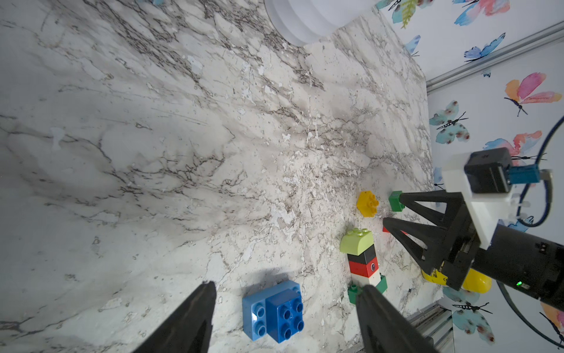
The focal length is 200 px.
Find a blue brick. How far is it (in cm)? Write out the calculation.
Position in the image: (285, 305)
Opposite edges: (266, 317), (302, 315)
Apparent span = √((302 - 266)² + (317 - 315)²) = 36 px
Actual span ≈ 3.6 cm
Distance from the camera = focal length · actual span / apparent span = 200 · 3.6 / 36 = 20.0 cm
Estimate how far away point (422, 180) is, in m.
0.593
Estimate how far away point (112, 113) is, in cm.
15.6
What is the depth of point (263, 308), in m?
0.195
